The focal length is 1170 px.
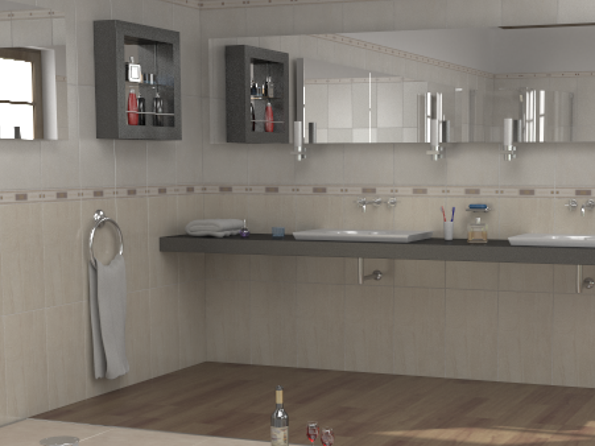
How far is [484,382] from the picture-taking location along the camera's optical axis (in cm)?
630

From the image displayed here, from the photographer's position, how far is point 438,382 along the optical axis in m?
6.32

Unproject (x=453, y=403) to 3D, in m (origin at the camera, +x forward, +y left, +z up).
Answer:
(5.75, -0.78, -0.90)

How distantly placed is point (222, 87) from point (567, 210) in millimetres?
2120

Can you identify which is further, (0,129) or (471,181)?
(471,181)

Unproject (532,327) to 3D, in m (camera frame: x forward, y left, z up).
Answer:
(6.21, -1.26, -0.56)

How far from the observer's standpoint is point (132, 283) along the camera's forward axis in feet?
20.9

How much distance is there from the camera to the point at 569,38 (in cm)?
597

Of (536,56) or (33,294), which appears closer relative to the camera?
(33,294)

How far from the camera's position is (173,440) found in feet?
16.7

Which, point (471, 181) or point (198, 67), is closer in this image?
point (471, 181)

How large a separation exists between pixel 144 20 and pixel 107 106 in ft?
2.21

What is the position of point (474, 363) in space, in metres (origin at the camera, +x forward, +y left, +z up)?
(6.36, -0.97, -0.77)

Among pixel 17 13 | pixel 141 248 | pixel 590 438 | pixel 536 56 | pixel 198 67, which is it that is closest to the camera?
pixel 590 438

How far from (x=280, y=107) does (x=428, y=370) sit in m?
1.70

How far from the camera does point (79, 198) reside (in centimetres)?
594

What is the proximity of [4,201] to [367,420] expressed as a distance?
193 cm

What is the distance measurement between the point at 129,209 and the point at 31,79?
1092mm

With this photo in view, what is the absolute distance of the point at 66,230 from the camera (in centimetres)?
584

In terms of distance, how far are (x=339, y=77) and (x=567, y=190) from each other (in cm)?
141

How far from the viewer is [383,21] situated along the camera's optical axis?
21.3 ft

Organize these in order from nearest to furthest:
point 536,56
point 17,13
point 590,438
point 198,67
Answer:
point 590,438
point 17,13
point 536,56
point 198,67

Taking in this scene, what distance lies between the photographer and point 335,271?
21.9 feet
